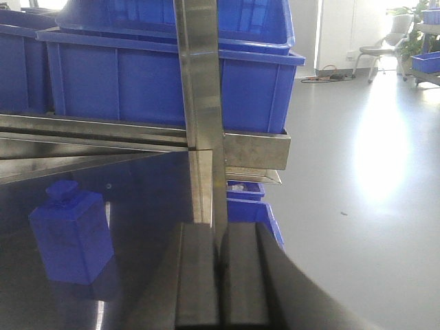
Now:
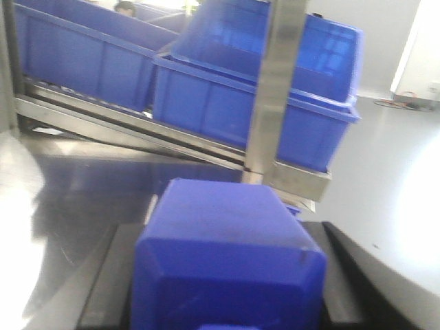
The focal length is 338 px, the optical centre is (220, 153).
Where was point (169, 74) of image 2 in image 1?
[62, 50]
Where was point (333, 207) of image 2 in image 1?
[291, 186]
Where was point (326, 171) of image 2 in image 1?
[283, 132]
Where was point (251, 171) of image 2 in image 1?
[197, 149]
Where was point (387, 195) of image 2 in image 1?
[338, 162]
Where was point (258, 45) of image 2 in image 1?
[172, 13]
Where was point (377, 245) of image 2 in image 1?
[344, 212]
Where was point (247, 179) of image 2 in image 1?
[194, 159]
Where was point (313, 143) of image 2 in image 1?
[261, 100]
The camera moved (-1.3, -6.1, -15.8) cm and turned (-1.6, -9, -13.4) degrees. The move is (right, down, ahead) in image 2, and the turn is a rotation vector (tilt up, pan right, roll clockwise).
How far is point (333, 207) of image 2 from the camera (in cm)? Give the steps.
Match in image 1: (291, 186)
Lens distortion: small
Without the rotation = (291, 186) rotated by (1.6, 9, 13.4) degrees = (339, 200)
Shift in y = 200 − 207 = -7 px, too small to triangulate
Depth ≈ 219.7 cm
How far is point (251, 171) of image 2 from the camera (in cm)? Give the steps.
Match in image 1: (197, 149)
Lens distortion: small
Without the rotation = (197, 149) rotated by (1.6, 9, 13.4) degrees = (252, 141)
Shift in y = 141 − 171 = -30 px
Pixels from centre = 141 − 153 = -12 px
Depth = (focal length × move down − pixels from centre × move ahead) / shift = (338 × (-6.1) − (-12) × (-15.8)) / (-30) = (-2061.8 − 189.6) / (-30) = -2251.4 / (-30) = 75.0 cm
